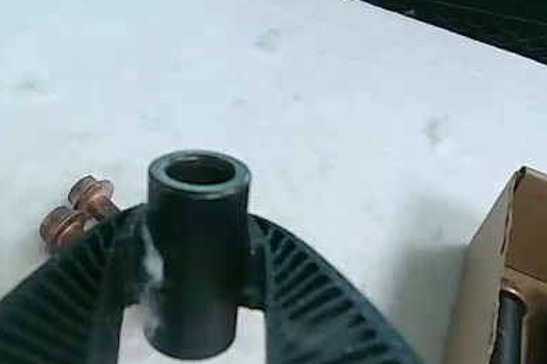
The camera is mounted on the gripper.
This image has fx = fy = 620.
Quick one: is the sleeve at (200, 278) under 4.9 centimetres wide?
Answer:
yes
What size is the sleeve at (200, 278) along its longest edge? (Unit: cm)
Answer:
Around 4.3 centimetres long.
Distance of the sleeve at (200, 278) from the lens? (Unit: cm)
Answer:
It's roughly 12.3 centimetres from the lens.
